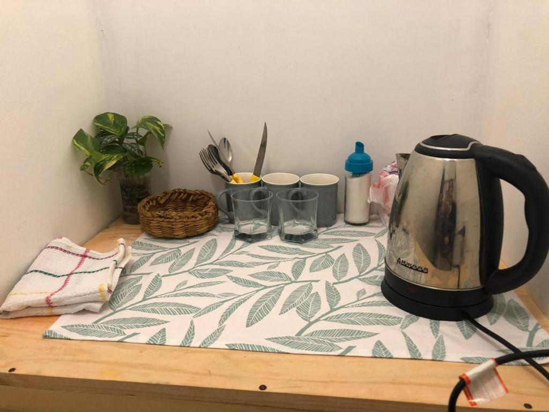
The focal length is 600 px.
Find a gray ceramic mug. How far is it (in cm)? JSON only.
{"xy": [324, 196], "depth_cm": 119.2}
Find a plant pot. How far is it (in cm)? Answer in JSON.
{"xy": [132, 193], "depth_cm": 124.3}
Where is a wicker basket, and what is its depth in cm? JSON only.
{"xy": [178, 213], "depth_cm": 116.8}
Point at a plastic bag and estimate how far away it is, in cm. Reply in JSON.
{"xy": [385, 191], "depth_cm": 118.5}
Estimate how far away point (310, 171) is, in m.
1.274
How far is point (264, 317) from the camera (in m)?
0.931
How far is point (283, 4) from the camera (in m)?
1.169
